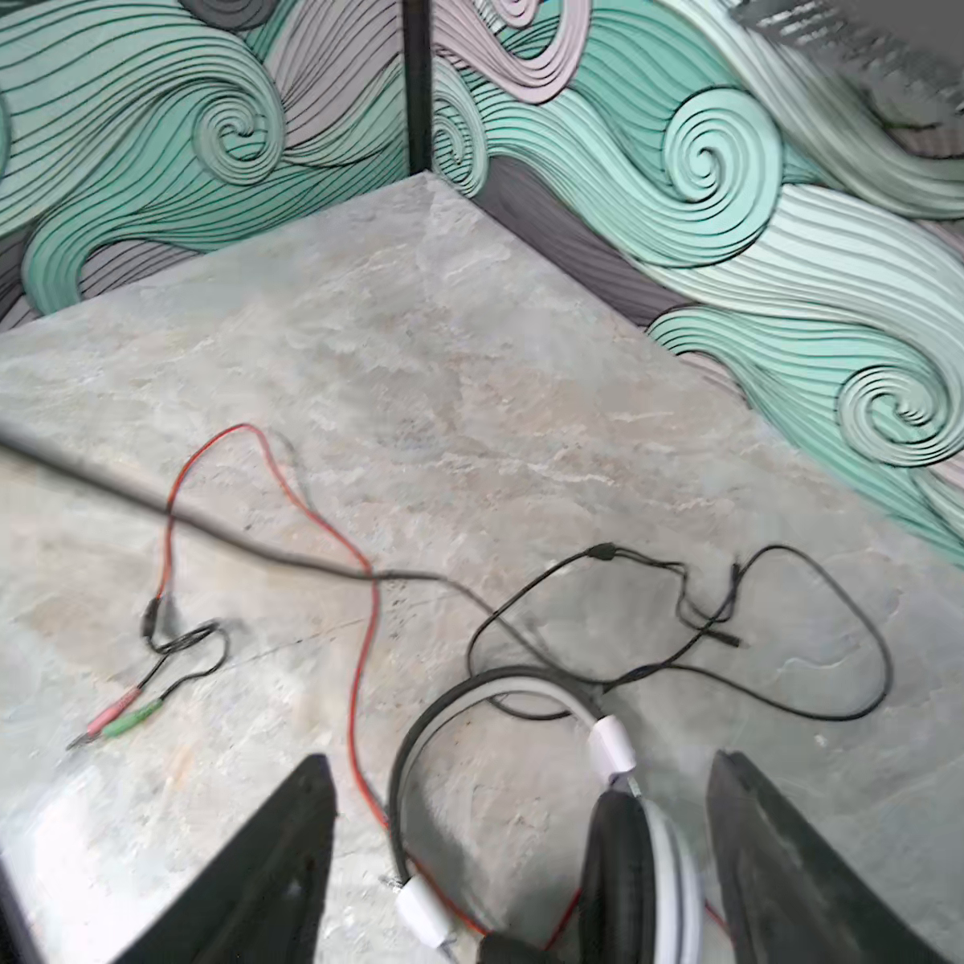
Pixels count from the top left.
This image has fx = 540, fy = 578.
to point at the white ear cup seen at (636,869) how must the gripper move in left right and up down
Measure in cm.
right by 6.4cm; down by 22.0cm

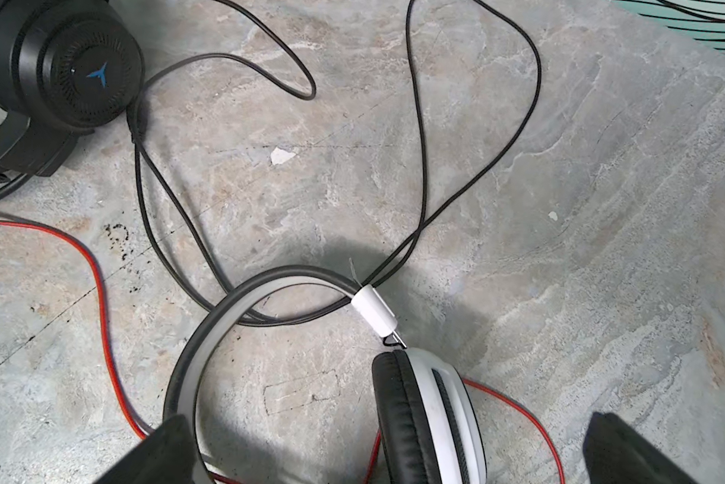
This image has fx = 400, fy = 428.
to point at the white earcup seen at (445,443) how must the gripper move in left right and up down
Measure in cm.
right by 3.1cm; down by 11.2cm

